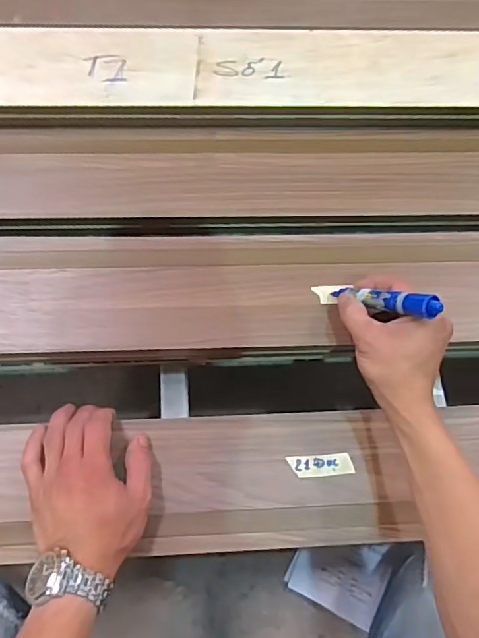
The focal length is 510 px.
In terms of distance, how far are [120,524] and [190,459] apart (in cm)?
9.4

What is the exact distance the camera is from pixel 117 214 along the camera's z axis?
58.6 cm

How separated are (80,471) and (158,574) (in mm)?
306

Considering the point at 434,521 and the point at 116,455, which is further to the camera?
the point at 116,455

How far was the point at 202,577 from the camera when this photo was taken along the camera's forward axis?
679 millimetres

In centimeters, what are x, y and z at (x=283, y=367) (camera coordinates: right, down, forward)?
(6.9, 7.6, 80.5)

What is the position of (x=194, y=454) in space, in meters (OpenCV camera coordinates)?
(-0.044, 0.135, 0.509)

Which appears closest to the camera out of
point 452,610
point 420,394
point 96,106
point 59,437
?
point 452,610

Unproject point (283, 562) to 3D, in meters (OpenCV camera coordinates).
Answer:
(0.058, 0.325, 0.682)

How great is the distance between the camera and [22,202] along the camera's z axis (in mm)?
582

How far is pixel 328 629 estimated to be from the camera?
656 mm

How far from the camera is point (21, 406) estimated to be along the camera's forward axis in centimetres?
75.9

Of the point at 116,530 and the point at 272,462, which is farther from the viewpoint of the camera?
the point at 272,462

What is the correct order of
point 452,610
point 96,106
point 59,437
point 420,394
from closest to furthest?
point 452,610
point 420,394
point 59,437
point 96,106

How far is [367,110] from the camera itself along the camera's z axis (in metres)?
0.619

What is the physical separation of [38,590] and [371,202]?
1.771 ft

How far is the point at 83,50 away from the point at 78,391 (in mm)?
461

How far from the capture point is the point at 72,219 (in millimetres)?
575

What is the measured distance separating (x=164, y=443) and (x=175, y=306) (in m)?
0.140

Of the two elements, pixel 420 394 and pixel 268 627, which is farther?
pixel 268 627

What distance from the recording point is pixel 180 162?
0.609m

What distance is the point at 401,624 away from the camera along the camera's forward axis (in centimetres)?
55.0

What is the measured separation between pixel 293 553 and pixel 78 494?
36.4 cm
